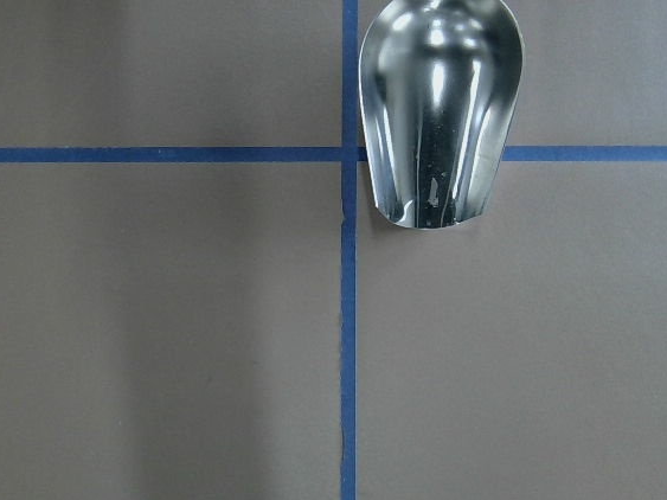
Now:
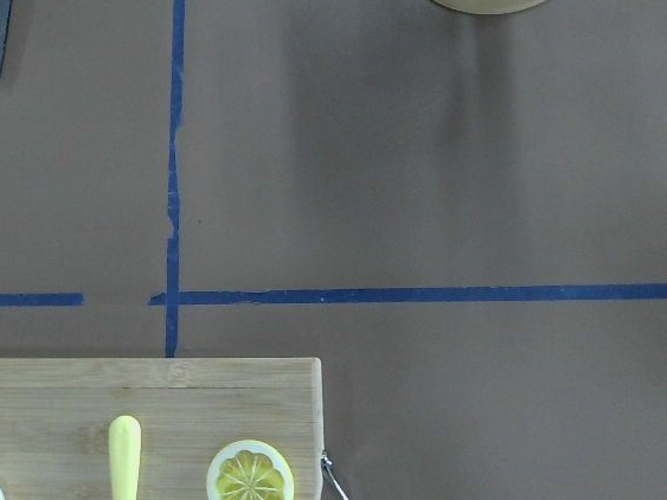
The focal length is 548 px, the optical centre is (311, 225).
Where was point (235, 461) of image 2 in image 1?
out of view
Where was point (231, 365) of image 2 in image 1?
out of view
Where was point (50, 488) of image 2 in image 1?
out of view
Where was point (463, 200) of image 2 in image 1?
[68, 57]
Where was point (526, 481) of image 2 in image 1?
[114, 337]
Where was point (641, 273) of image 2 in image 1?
[235, 135]
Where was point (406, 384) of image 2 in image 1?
[3, 245]
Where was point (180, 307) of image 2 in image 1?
out of view
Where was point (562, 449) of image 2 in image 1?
[149, 306]
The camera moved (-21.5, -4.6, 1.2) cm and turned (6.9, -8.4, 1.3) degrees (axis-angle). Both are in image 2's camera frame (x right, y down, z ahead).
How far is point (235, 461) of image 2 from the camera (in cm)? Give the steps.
Same point in image 1: out of view, so can't triangulate
Depth by eye ≈ 36.4 cm
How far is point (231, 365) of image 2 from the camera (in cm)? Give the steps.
Same point in image 1: out of view, so can't triangulate
Depth by eye ≈ 38.1 cm
